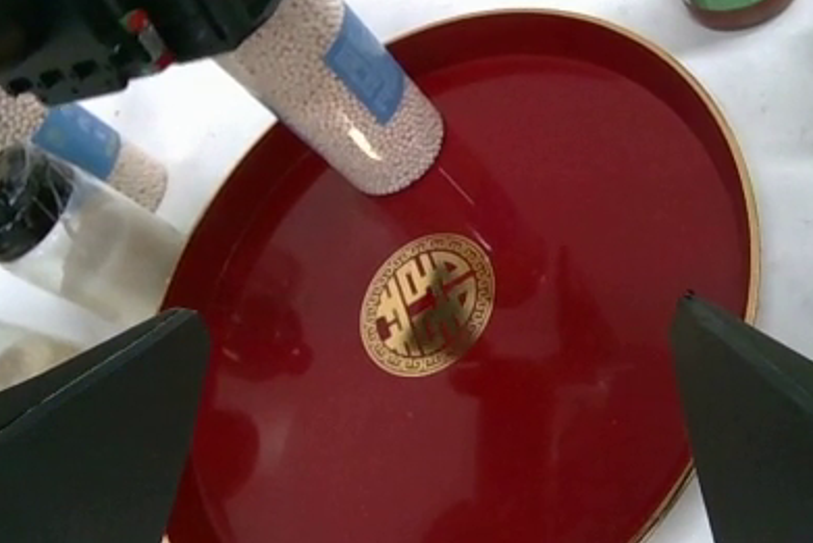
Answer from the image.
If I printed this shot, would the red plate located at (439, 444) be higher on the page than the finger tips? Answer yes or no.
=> No.
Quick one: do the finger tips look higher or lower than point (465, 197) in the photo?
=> Lower.
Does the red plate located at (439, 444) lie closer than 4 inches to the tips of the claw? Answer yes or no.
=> No.
